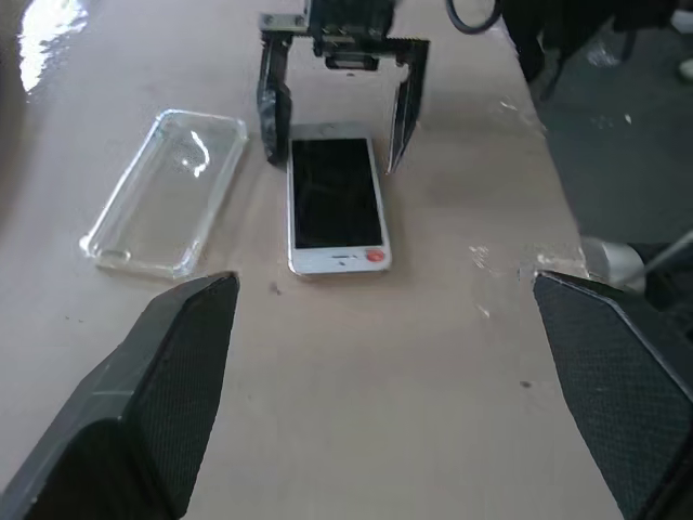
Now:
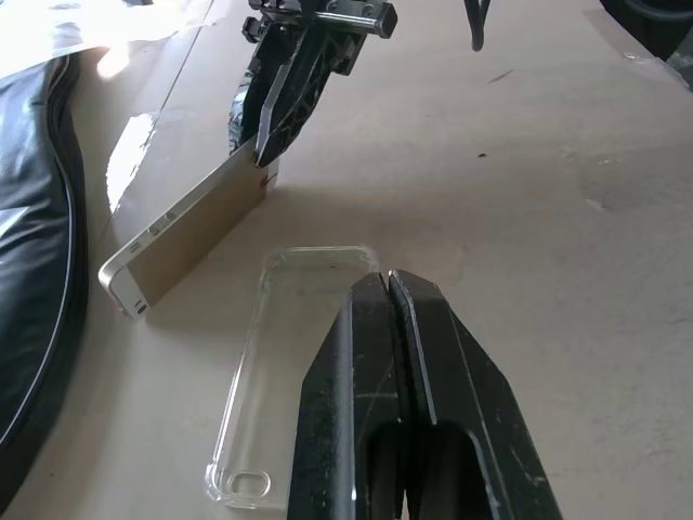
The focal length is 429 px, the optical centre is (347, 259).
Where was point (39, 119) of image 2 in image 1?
out of view
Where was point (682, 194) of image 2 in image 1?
[473, 126]
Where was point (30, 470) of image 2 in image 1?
out of view
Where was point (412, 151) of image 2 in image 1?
[299, 58]
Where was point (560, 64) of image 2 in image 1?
[437, 16]
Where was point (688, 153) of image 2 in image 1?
[490, 100]
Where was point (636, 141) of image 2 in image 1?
[462, 85]
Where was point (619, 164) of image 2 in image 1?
[443, 98]
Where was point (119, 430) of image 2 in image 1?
[19, 214]
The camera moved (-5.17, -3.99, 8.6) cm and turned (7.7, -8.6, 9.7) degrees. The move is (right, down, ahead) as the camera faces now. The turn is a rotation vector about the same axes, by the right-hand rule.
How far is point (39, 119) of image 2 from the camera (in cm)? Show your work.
In image 1: out of view, so can't triangulate
Depth by eye ≈ 32.0 cm
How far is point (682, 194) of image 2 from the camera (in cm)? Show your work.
In image 1: (473, 126)
Lens distortion: too large to triangulate
Depth by eye ≈ 22.1 cm
